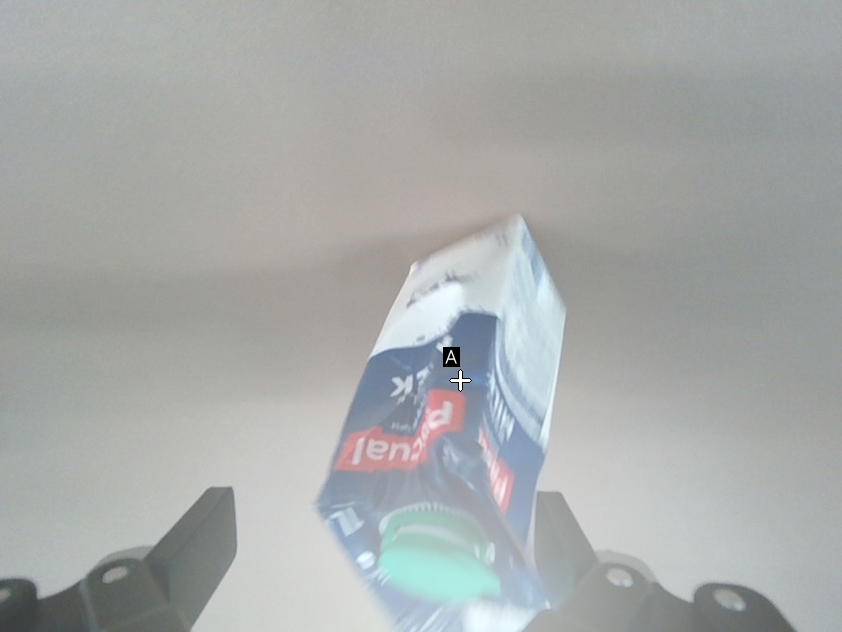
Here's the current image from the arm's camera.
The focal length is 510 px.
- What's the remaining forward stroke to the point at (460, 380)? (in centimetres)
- About 1.8cm.
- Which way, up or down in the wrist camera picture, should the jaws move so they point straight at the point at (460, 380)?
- Up.
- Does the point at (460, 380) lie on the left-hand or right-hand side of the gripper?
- Right.
